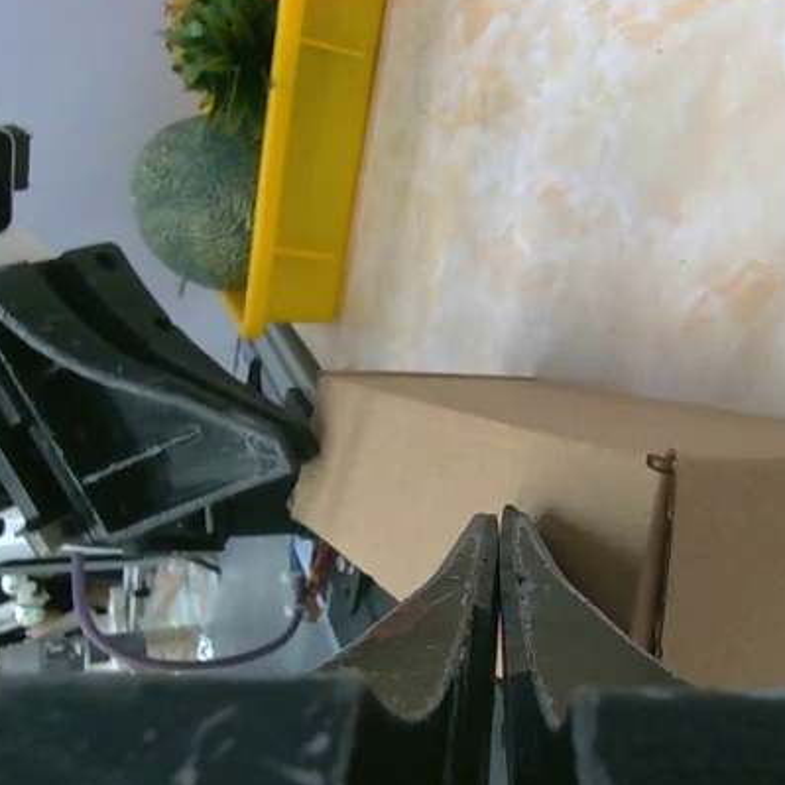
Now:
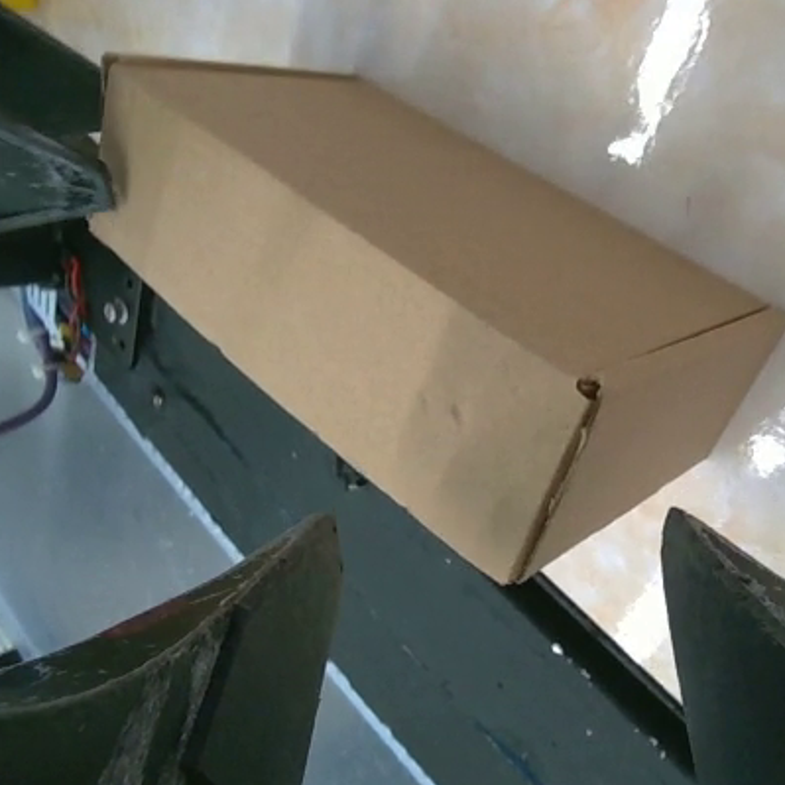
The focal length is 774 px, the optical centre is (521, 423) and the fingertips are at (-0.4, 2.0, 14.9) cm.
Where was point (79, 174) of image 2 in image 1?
[263, 443]
